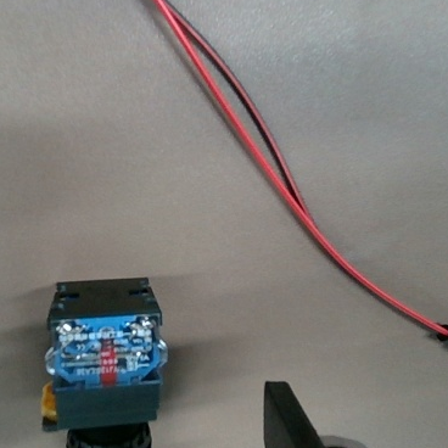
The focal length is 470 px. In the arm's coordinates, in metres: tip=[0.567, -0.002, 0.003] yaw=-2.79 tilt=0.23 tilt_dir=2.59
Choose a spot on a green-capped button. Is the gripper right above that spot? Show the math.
Green-capped button: pixel (106, 363)
Where the gripper would land: (127, 394)
Error right in the picture ≈ -0.007 m
Error up in the picture ≈ 0.022 m
Picture right, in the arm's axes = (cos(yaw), sin(yaw)) = (cos(-2.79), sin(-2.79)) = (-0.939, -0.344)
Picture up, in the arm's axes = (-sin(yaw), cos(yaw)) = (0.344, -0.939)
Move = error right × picture right + error up × picture up = -0.007 × (-0.939, -0.344) + 0.022 × (0.344, -0.939) = (0.014, -0.018) m
New position = tip + move = (0.567, -0.002) + (0.014, -0.018) = (0.581, -0.020) m
Distance to move = √(0.014² + (-0.018)²) = 0.023 m
Lined up (within 0.02 m)? 0.023 ≥ 0.02, so no
